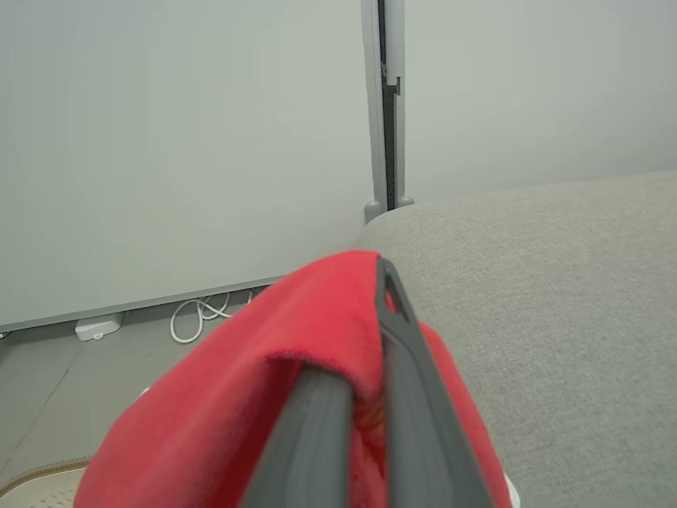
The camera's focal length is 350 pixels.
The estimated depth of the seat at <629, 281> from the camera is 28.3 cm.
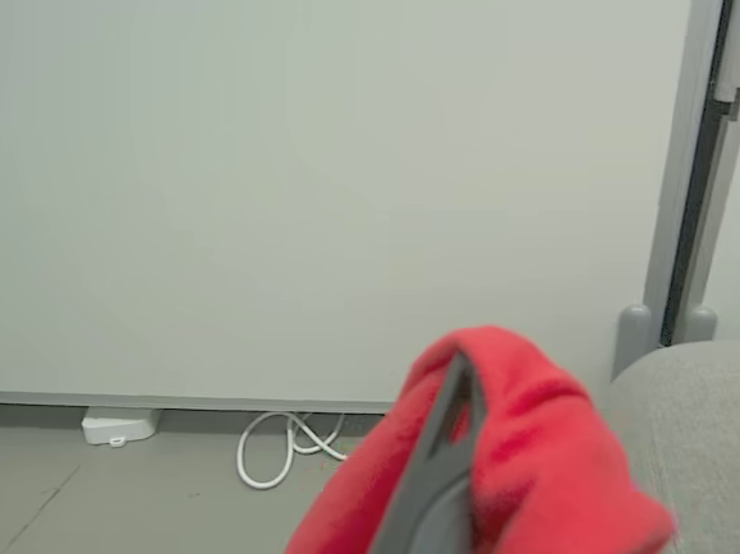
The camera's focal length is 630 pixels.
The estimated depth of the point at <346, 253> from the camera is 75.1 cm.
